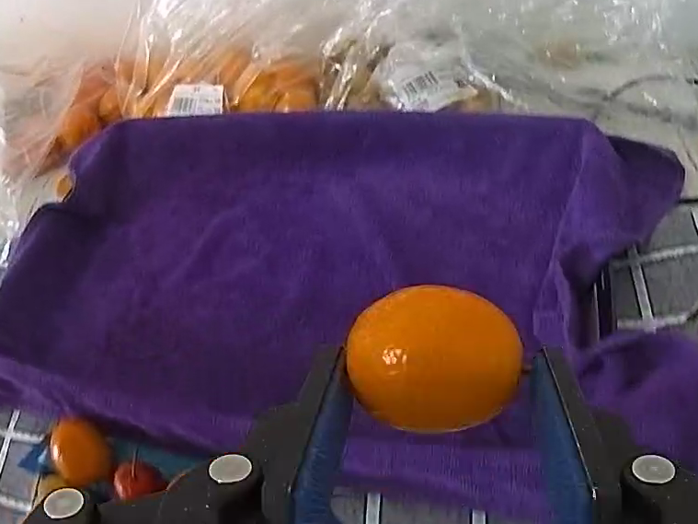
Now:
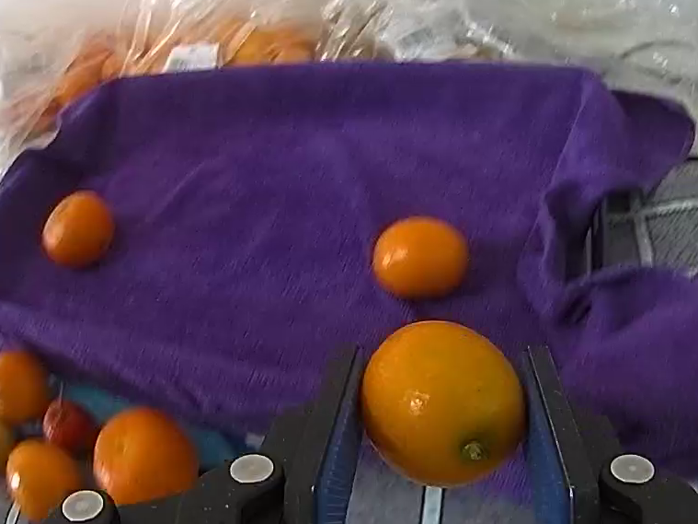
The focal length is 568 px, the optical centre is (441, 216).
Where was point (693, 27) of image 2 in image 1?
[680, 63]
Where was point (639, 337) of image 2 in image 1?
[647, 396]
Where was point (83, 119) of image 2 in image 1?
[95, 167]
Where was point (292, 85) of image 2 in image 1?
[304, 133]
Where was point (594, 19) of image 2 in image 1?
[586, 55]
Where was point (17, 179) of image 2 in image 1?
[37, 235]
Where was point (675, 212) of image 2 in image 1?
[668, 258]
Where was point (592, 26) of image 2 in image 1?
[585, 61]
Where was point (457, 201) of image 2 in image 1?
[472, 252]
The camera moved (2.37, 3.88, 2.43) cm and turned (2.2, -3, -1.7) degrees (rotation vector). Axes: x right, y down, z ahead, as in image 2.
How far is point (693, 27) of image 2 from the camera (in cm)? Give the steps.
In image 1: (680, 63)
Lens distortion: too large to triangulate
Depth by eye ~ 35.3 cm
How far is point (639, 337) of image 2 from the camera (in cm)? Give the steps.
In image 1: (647, 396)
Lens distortion: too large to triangulate
Depth by eye ~ 15.7 cm
